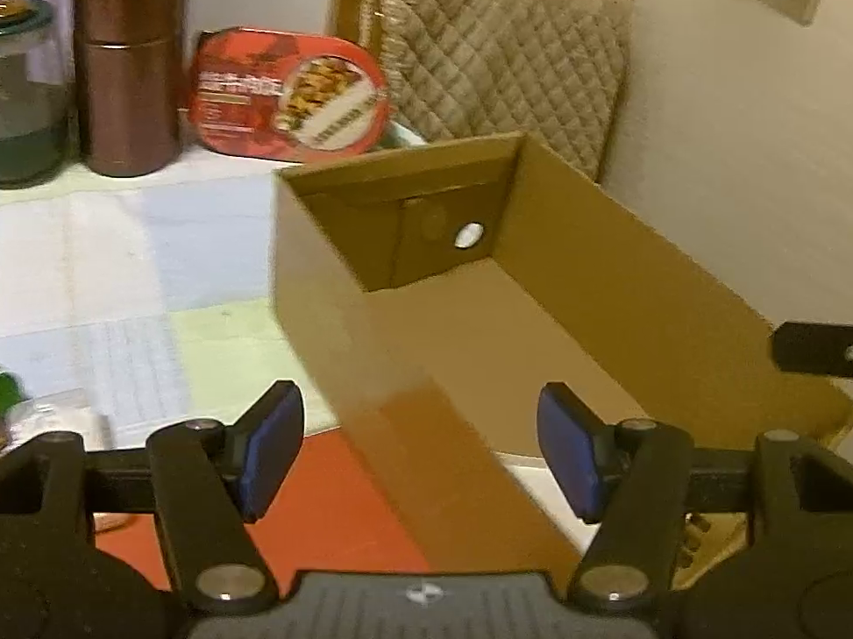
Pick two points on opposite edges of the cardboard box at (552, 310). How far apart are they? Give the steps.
Actual span ≈ 24.7 cm
Endpoints: (346, 435), (667, 242)
Span in the image = sqrt((667 - 346)^2 + (435 - 242)^2) = 375 px
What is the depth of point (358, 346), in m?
0.353
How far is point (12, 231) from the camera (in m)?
0.495
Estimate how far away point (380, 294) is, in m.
0.522
